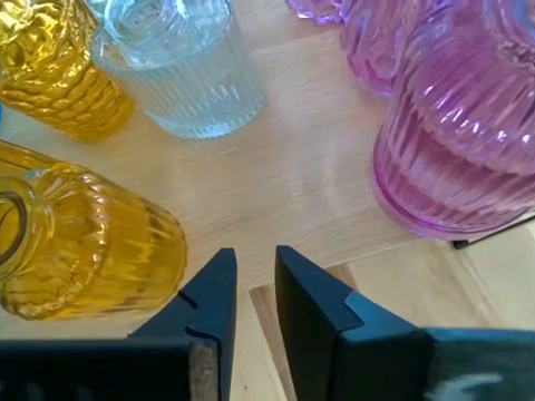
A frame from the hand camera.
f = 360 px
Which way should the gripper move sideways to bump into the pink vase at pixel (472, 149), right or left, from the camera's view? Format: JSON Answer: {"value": "right"}
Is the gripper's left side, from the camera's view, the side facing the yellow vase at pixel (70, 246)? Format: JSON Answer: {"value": "yes"}
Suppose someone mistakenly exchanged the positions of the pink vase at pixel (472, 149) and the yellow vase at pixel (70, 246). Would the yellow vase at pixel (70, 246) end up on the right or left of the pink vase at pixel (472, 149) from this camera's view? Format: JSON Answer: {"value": "right"}
